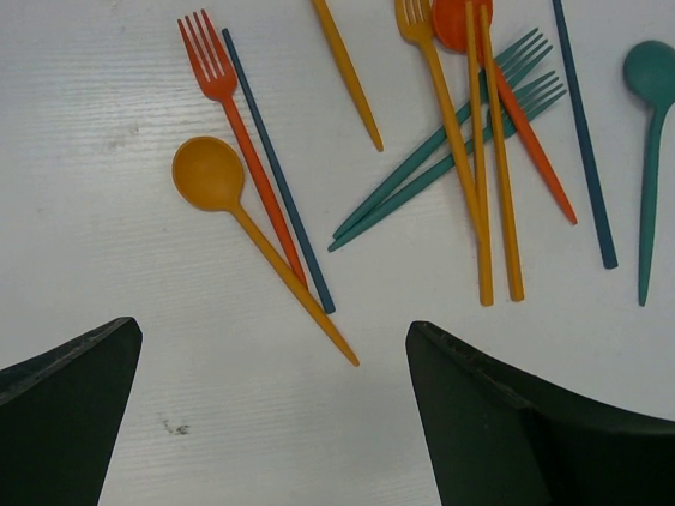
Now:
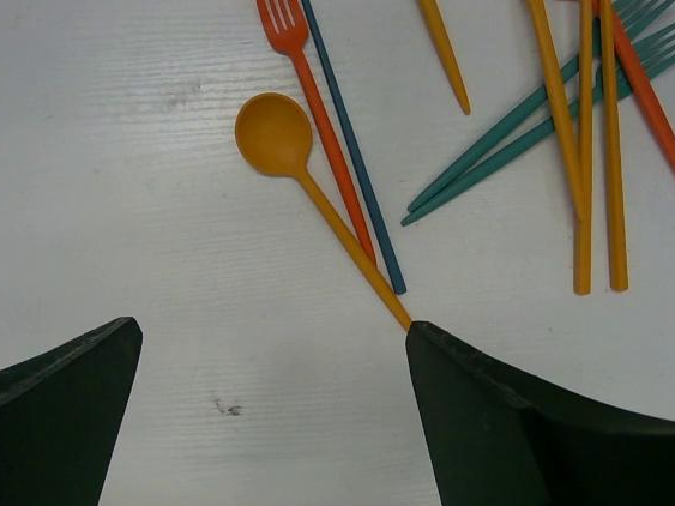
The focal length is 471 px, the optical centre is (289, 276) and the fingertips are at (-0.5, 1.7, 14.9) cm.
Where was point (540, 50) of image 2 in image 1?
[438, 97]
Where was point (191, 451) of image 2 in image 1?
[143, 471]
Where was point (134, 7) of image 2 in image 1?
[73, 57]
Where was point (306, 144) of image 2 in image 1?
[239, 181]
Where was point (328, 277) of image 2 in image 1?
[264, 301]
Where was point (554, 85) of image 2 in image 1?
[451, 127]
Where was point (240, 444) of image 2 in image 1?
[189, 461]
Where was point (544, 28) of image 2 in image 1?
[440, 78]
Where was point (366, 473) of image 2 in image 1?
[307, 479]
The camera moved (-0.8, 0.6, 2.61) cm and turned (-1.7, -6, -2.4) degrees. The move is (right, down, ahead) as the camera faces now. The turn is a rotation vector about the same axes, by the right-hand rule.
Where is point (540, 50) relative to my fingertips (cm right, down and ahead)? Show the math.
In image 1: (438, 97)
Lens distortion: small, but the point shifts too little to triangulate reliably
Estimated depth: about 24.8 cm
Right of the camera: about 13.4 cm
Down from the camera: about -12.1 cm
Offset = (right, down, depth) - fingertips = (13.4, -12.1, 24.8) - (-0.5, 1.7, 14.9) = (13.9, -13.8, 9.9) cm
Would closing now pinch that exact spot? no
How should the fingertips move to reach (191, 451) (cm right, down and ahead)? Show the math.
In image 1: (143, 471)
Lens distortion: small
With the camera's turn undone = (143, 471) rotated by (1.7, 6, 2.4) degrees = (190, 445)
Disparity in y = 445 - 451 = -6 px, too small to triangulate
Estimated depth: about 29.2 cm
Right of the camera: about -6.2 cm
Down from the camera: about 11.0 cm
Offset = (right, down, depth) - fingertips = (-6.2, 11.0, 29.2) - (-0.5, 1.7, 14.9) = (-5.7, 9.3, 14.3) cm
Would closing now pinch that exact spot? no
